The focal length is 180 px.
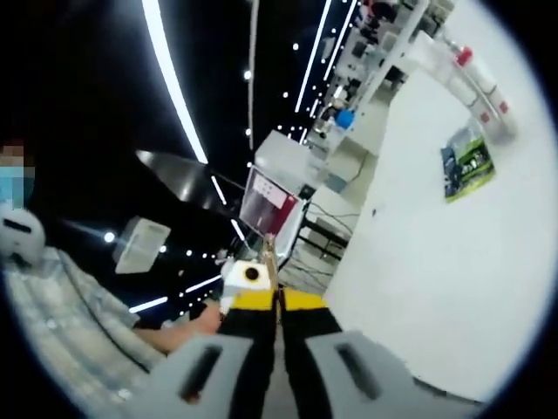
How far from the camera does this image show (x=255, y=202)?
79.5cm

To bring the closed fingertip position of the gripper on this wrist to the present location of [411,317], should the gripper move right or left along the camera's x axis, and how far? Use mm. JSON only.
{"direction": "right", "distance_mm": 172}

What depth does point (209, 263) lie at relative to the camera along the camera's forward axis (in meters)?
5.067

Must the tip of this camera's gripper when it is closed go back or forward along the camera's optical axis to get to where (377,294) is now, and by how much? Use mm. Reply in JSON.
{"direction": "forward", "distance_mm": 147}

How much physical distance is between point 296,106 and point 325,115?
3.423 feet

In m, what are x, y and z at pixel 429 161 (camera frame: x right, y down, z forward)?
(0.339, -0.104, 0.299)

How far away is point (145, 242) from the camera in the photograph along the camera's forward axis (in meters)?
2.217

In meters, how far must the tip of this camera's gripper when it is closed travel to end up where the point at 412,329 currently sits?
0.197

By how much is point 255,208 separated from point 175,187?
17.57 inches

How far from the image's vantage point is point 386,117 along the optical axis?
2.059 m

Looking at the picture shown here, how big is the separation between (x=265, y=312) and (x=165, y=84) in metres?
2.049

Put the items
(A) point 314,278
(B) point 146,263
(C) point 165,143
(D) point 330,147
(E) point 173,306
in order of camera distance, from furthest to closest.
(E) point 173,306, (D) point 330,147, (B) point 146,263, (C) point 165,143, (A) point 314,278

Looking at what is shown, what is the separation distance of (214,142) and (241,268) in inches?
143.36

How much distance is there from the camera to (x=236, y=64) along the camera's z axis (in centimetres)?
235.8

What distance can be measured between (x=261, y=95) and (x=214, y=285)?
5.554m

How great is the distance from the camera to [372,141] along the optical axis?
257.4cm

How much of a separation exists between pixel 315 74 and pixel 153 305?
26.787ft

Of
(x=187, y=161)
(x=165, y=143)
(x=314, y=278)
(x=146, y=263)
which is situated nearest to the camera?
(x=187, y=161)

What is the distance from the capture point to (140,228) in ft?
6.579

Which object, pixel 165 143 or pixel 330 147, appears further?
pixel 330 147

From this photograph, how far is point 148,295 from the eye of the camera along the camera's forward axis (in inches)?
131.99

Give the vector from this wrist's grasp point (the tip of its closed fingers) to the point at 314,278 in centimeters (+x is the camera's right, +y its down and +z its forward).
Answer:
(34.4, 65.4, 160.7)

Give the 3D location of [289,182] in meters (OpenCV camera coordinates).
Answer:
(0.296, -0.699, 5.051)

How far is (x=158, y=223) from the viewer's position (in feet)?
7.785

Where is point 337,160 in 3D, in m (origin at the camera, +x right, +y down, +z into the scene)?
(1.219, -0.995, 3.579)

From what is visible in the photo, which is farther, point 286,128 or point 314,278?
point 286,128

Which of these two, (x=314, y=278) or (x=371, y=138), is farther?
(x=371, y=138)
